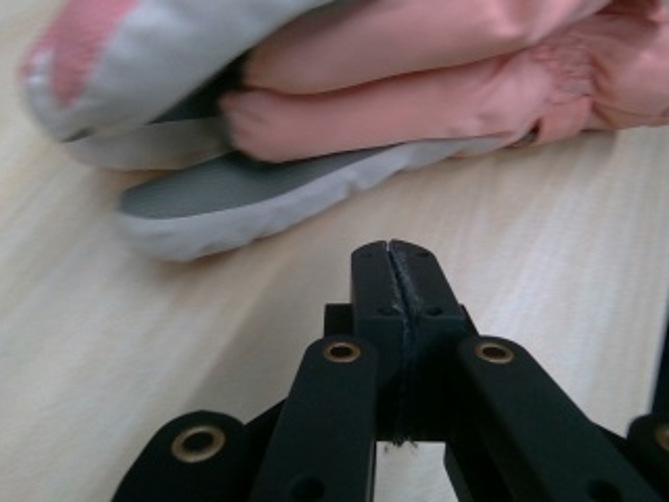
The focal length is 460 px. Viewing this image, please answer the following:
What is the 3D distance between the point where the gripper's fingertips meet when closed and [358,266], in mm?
18

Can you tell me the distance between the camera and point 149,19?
9.2 centimetres

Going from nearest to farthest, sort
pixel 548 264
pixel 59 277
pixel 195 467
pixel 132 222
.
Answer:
pixel 195 467 → pixel 132 222 → pixel 59 277 → pixel 548 264

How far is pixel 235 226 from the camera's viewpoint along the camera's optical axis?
0.417 ft

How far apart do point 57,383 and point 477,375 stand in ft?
0.388

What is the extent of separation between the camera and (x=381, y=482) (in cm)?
12.8

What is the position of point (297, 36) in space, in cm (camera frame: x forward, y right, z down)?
(10.9, -0.9, -5.1)

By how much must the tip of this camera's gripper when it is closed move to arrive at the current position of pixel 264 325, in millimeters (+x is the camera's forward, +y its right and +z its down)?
(29, -35, 15)

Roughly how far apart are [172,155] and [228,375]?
6.9cm

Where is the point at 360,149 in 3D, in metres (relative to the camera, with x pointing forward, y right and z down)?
(0.136, 0.008, -0.030)

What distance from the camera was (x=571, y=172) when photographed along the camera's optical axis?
7.11 inches

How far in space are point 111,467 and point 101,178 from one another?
90mm

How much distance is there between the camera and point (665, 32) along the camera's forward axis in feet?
0.464

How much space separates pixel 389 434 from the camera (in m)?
0.081

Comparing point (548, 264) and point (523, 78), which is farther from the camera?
point (548, 264)

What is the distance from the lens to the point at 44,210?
14.7 centimetres

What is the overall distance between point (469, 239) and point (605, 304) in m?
0.054

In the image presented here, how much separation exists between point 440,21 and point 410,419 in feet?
0.308

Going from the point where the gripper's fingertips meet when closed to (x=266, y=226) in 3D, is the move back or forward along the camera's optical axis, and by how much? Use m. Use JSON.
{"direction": "forward", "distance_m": 0.020}

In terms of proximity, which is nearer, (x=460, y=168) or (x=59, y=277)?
(x=59, y=277)

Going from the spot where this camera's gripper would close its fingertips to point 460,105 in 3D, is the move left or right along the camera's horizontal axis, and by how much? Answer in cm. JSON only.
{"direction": "right", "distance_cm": 2.3}

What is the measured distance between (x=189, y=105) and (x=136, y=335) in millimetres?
69

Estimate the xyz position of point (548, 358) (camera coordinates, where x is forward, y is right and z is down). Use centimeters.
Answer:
(14.9, 7.2, 3.6)

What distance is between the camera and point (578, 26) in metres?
0.140

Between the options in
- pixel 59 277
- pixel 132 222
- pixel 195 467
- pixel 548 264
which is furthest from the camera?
pixel 548 264

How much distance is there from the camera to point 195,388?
13.2 cm

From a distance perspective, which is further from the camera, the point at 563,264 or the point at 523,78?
the point at 563,264
